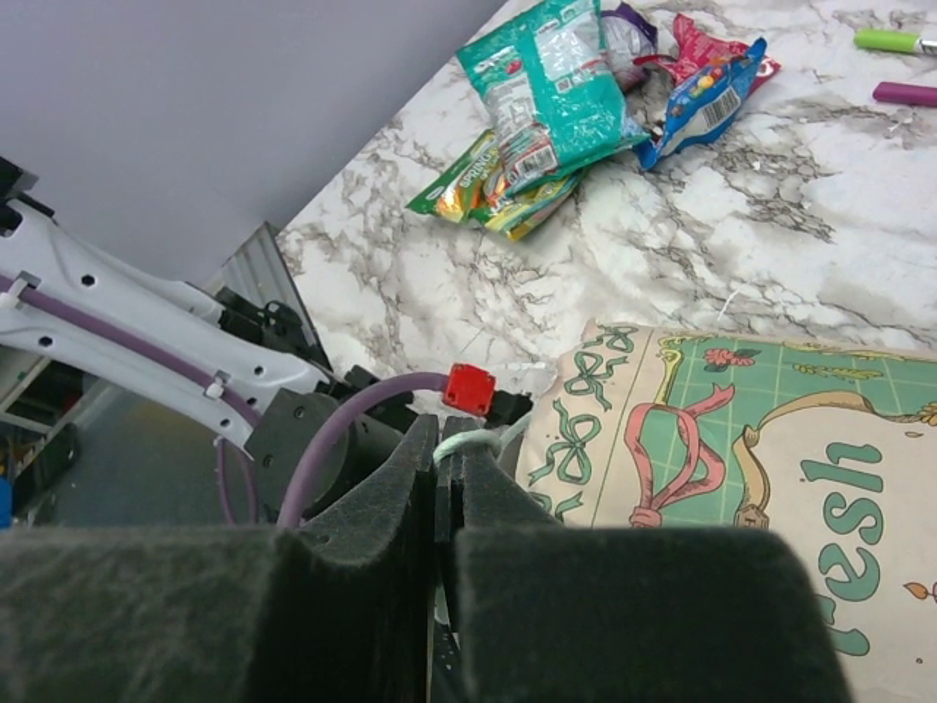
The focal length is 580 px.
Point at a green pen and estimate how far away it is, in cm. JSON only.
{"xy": [883, 40], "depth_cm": 41.8}
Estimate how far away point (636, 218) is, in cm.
47.7
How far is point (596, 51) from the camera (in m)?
0.487
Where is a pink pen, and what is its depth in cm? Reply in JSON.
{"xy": [902, 94], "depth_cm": 39.2}
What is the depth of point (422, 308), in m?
0.571
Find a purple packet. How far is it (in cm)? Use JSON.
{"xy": [630, 32], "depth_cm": 51.0}
